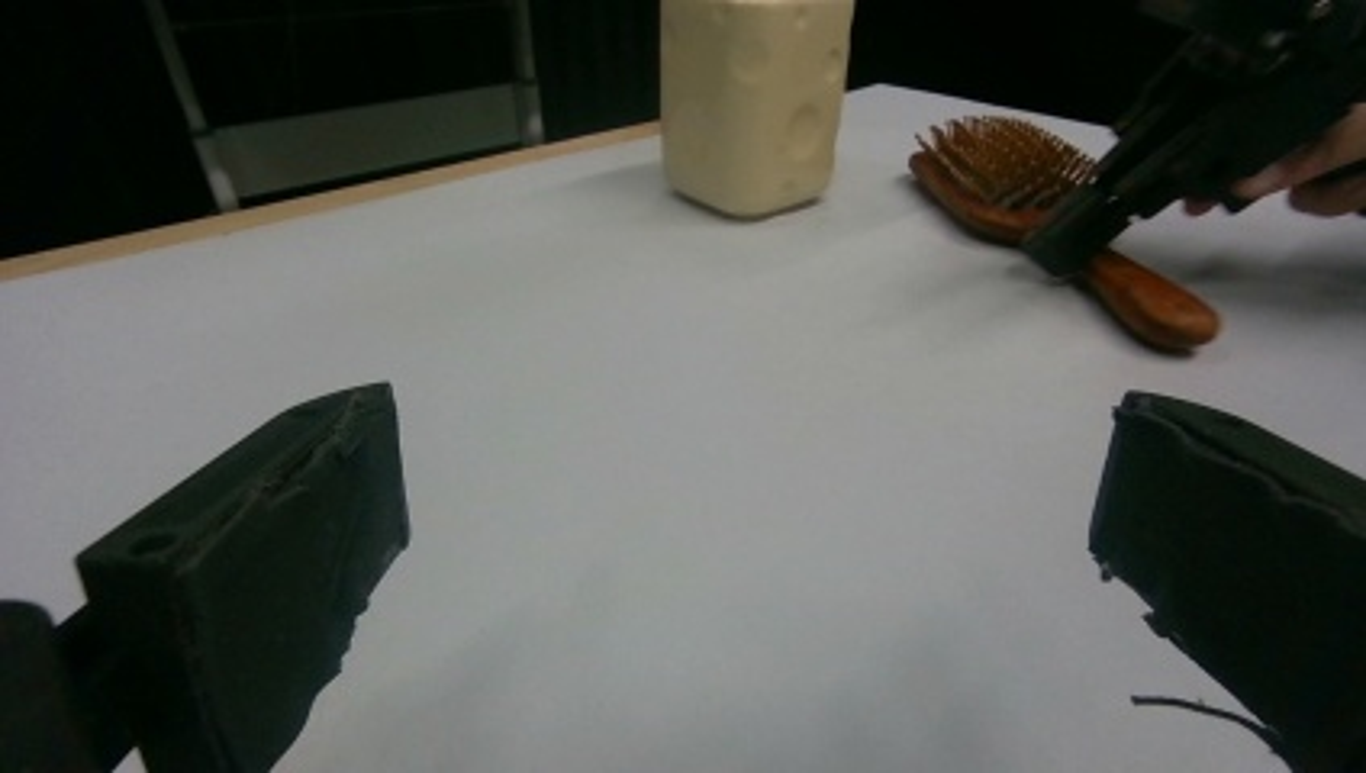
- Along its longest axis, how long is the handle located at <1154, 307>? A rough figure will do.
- approximately 0.06m
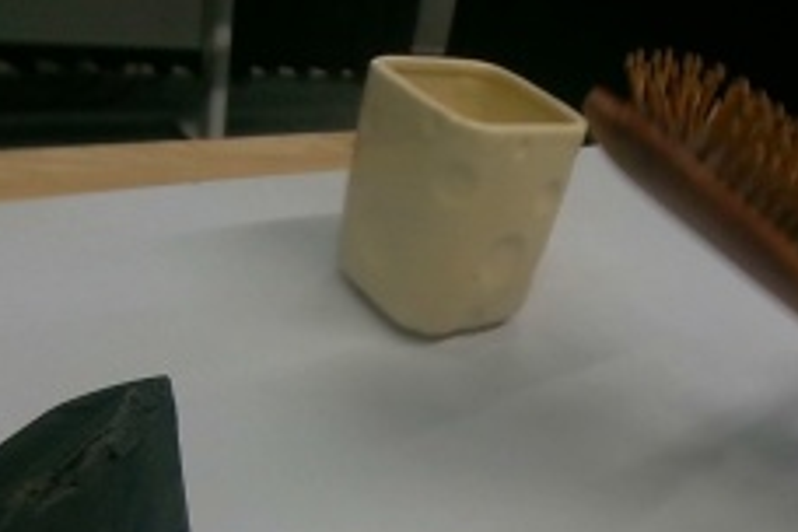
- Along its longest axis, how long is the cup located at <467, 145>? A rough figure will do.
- approximately 0.14m
